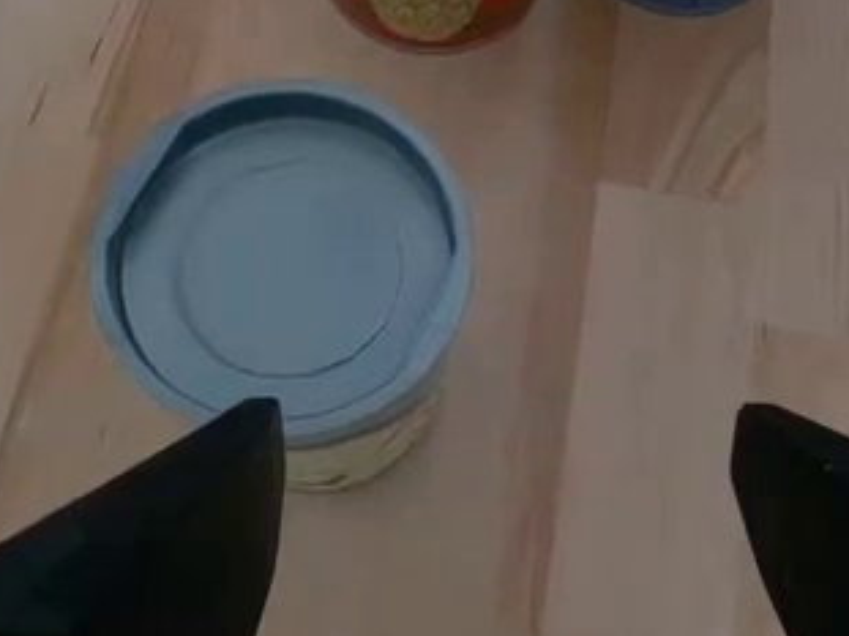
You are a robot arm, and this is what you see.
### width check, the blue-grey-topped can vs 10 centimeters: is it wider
nope

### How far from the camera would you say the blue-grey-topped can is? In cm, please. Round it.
16

